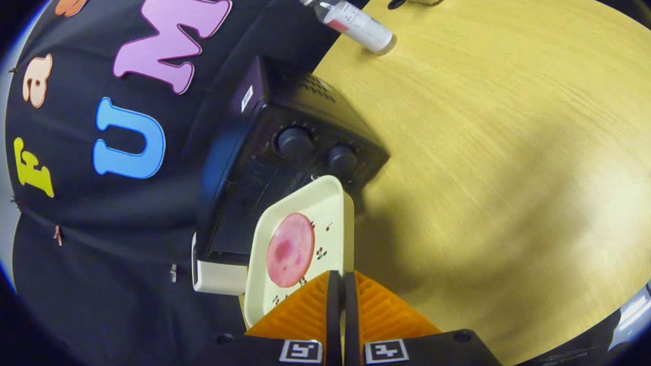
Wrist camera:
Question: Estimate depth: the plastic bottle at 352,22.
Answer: Its depth is about 0.327 meters.

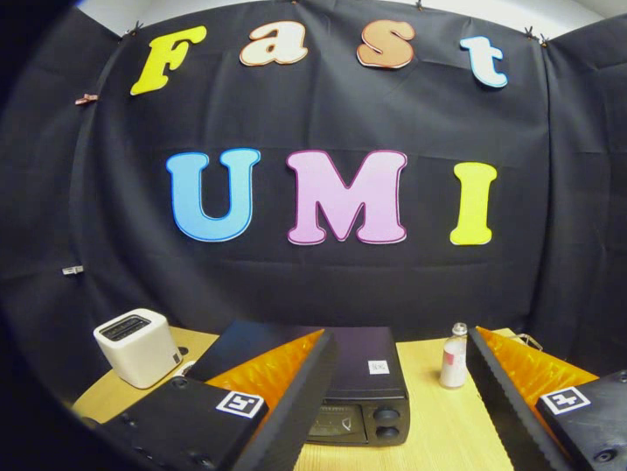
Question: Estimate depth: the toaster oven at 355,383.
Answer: Its depth is about 0.347 meters.

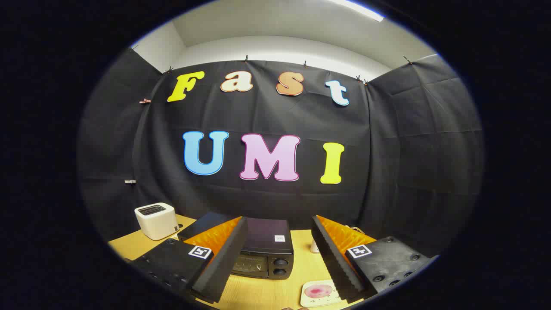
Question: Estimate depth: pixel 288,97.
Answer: Its depth is about 0.916 meters.

